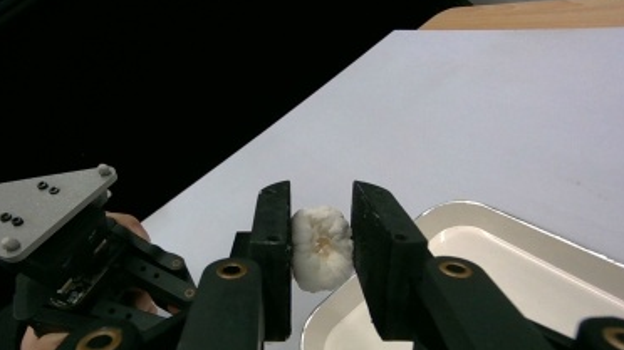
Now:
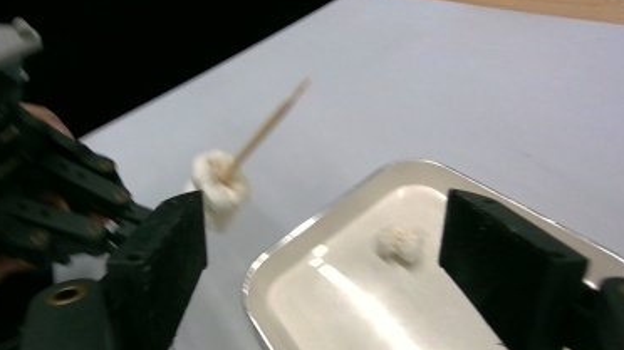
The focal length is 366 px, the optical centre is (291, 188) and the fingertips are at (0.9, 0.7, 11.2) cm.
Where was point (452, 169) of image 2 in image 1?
[491, 208]
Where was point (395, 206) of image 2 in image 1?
[440, 250]
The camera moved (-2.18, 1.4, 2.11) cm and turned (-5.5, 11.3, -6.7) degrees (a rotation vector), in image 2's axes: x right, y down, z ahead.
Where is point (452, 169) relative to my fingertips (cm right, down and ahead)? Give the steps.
In image 1: (491, 208)
Lens distortion: small
Without the rotation = (491, 208) rotated by (5.5, -11.3, 6.7) degrees = (404, 190)
Disparity in x = 404 - 452 = -48 px
Pixels from centre = 404 - 291 = 113 px
Depth = (focal length * move right - pixels from centre * move ahead) / disparity = (366 * (-2.18) - 113 * 2.11) / (-48) = (-797.88 - 238.43) / (-48) = -1036.31 / (-48) = 21.6 cm
Right of the camera = (x - centre x) * depth / focal length = (452 - 291) * 21.6 / 366 = 9.5 cm
Down from the camera = (y - centre y) * depth / focal length = (169 - 188) * 21.6 / 366 = -1.1 cm
Offset = (right, down, depth) - fingertips = (9.5, -1.1, 21.6) - (0.9, 0.7, 11.2) = (8.6, -1.8, 10.4) cm
Between the fingers? no
